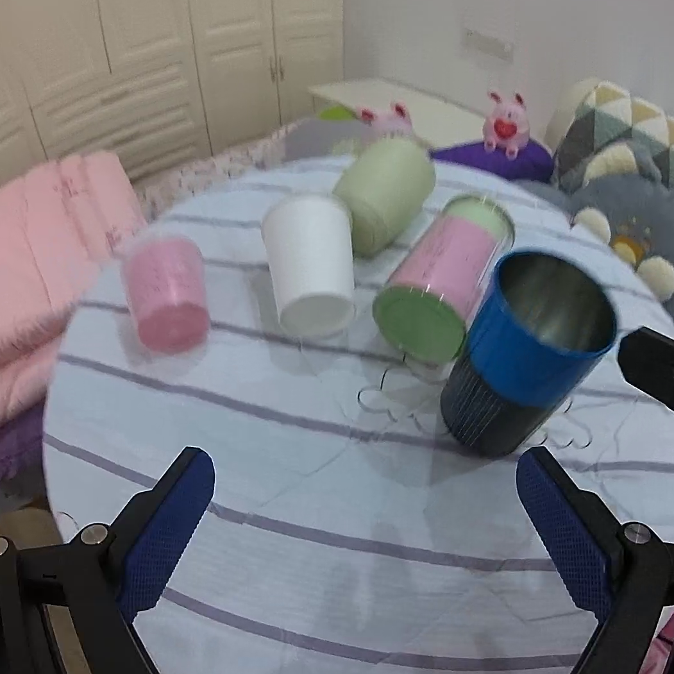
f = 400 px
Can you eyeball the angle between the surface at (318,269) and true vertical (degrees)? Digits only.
73
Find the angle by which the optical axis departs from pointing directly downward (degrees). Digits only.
41
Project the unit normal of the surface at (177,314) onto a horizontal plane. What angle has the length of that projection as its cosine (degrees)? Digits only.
6
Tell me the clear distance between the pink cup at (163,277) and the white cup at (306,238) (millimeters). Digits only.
47
